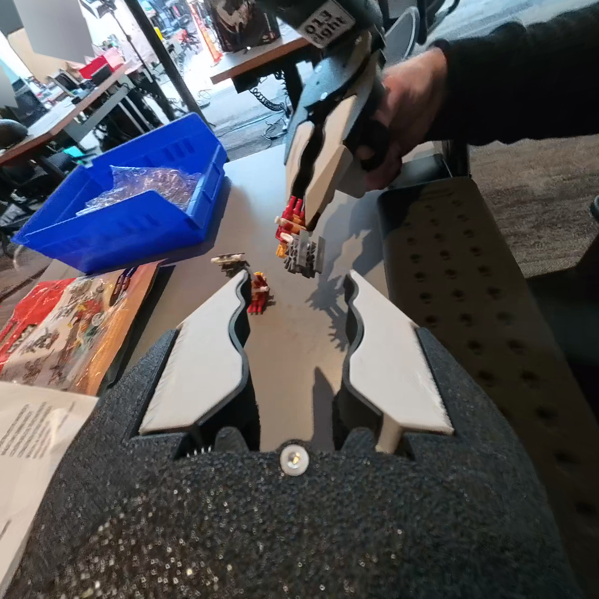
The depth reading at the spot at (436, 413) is 6 cm.
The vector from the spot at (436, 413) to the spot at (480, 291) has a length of 17 cm.
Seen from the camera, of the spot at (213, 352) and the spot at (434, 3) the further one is the spot at (434, 3).
